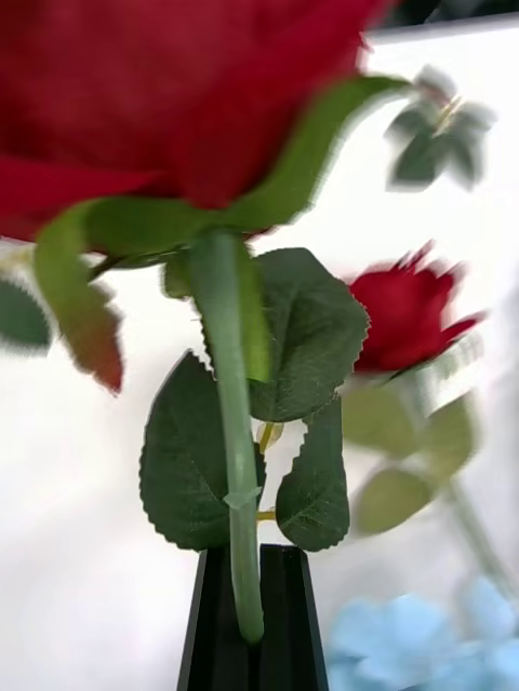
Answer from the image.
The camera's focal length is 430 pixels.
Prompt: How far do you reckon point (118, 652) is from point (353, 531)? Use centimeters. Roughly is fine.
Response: approx. 13cm

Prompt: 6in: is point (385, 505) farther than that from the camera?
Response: yes

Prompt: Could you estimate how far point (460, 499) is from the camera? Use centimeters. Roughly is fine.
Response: approx. 28cm

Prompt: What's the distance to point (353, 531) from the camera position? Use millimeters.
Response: approx. 244mm

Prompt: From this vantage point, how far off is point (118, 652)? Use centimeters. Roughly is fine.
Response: approx. 19cm

